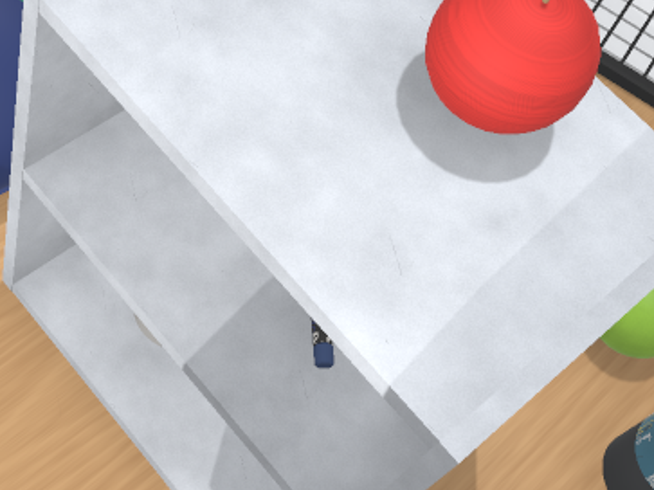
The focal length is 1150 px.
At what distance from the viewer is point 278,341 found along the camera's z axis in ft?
1.83

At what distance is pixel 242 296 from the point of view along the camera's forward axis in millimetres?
564

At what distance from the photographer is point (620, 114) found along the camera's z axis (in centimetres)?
50.2

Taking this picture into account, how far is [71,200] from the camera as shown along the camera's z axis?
22.11 inches

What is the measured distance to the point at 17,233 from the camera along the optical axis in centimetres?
61.9

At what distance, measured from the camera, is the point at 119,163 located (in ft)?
1.90

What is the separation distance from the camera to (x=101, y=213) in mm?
563
